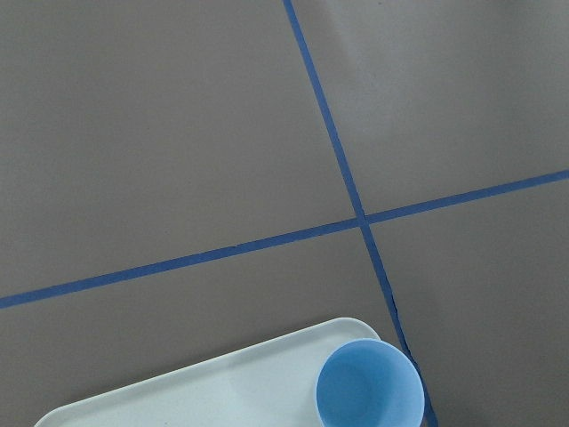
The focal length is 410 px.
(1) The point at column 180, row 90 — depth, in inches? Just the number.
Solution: 18.5
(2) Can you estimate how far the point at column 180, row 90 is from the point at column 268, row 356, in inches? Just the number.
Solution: 12.0
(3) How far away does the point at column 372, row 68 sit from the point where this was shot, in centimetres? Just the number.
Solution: 49.9
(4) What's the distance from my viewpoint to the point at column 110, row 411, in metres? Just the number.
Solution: 0.345
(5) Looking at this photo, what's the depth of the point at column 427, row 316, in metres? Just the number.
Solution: 0.394
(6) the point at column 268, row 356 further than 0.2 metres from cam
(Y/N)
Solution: Y
